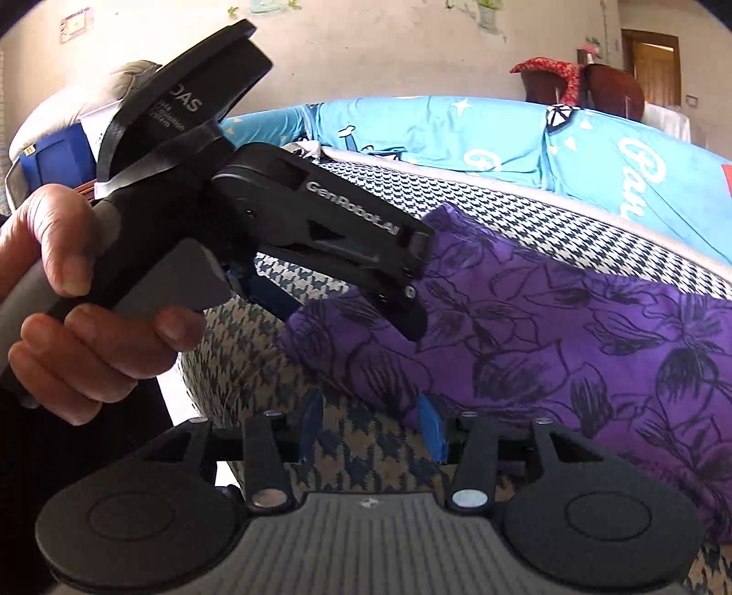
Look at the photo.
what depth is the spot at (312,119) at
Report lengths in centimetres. 84.1 centimeters
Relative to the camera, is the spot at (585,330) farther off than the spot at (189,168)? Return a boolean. True
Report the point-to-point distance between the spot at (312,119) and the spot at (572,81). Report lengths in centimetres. 121.7 centimeters
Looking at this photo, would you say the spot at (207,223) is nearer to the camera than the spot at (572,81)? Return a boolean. True
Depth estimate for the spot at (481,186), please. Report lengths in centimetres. 53.7 centimeters
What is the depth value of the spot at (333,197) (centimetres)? 10.7 centimeters
